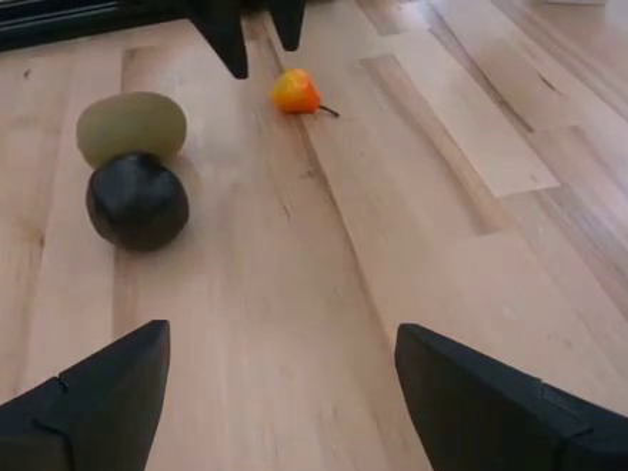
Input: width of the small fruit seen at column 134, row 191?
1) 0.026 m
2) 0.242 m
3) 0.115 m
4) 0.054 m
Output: 4)
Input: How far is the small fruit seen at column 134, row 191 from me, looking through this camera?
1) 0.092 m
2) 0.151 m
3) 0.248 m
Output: 3)
